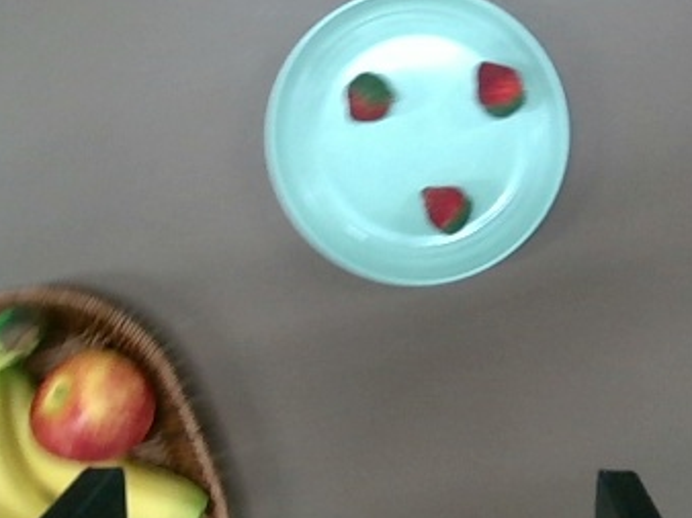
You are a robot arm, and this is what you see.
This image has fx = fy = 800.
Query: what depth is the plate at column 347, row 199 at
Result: 21.5 inches
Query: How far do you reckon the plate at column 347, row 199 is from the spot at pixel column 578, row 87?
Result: 6.9 inches
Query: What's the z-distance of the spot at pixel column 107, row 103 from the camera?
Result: 22.2 inches
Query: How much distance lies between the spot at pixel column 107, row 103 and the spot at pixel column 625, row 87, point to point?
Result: 14.1 inches
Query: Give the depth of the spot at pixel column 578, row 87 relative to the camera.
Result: 20.4 inches
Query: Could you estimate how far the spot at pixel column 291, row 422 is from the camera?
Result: 23.6 inches
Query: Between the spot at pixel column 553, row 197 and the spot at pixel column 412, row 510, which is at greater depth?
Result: the spot at pixel column 412, row 510
